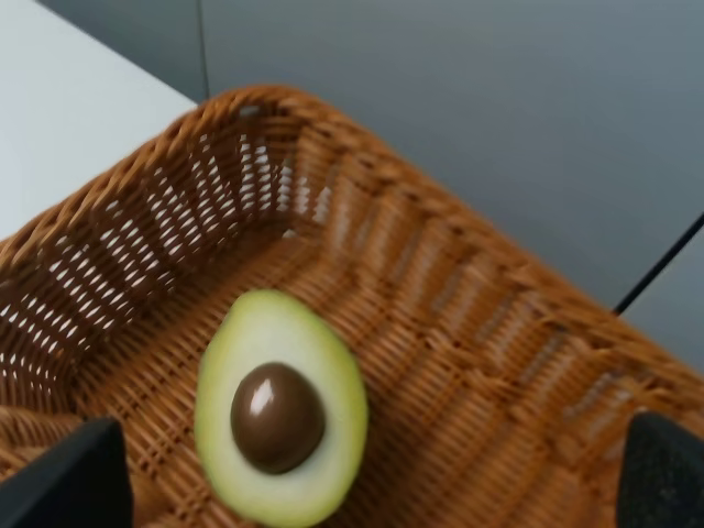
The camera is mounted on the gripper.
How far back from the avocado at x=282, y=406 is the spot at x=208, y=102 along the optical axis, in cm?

6.8

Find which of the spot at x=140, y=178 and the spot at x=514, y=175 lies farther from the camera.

spot at x=514, y=175

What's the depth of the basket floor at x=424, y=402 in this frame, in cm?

29.4

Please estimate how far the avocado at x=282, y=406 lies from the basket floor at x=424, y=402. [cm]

8.7

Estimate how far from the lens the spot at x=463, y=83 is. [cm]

45.3

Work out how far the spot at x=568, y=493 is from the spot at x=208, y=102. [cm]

22.8

